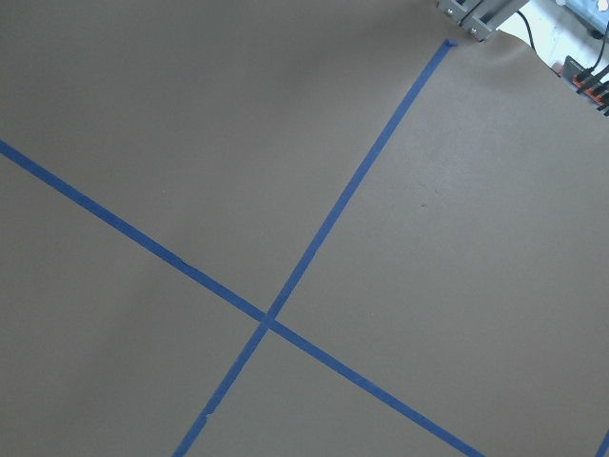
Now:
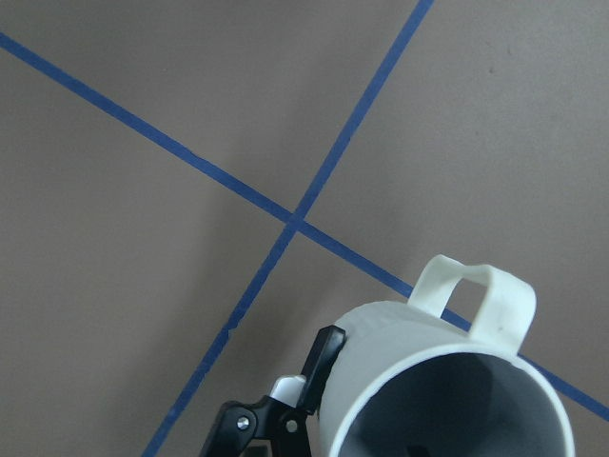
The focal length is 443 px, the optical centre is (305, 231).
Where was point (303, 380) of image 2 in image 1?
out of view
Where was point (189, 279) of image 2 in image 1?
[174, 371]
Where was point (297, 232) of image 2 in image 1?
[269, 330]
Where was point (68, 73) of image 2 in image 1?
[76, 190]
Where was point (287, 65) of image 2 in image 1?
[266, 193]
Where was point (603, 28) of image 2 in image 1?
[503, 177]
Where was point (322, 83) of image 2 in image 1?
[293, 208]
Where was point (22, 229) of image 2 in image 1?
[21, 326]
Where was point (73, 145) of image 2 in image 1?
[76, 251]
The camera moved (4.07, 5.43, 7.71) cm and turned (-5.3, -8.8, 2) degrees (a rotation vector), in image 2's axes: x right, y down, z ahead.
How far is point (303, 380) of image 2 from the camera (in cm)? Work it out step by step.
In image 1: out of view, so can't triangulate
Depth by eye ≈ 18.7 cm
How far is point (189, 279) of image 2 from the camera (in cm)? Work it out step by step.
In image 1: (174, 371)
Lens distortion: small
Corrected for the turn = (174, 371) rotated by (5.3, 8.8, -2) degrees = (252, 326)
Parallax in x = 252 − 189 = 63 px
Pixels from centre = 252 − 305 = -53 px
Depth = (focal length × move right − pixels from centre × move ahead) / parallax = (443 × 4.07 − (-53) × 7.71) / 63 = (1803.01 − (-408.63)) / 63 = 2211.64 / 63 = 35.1 cm
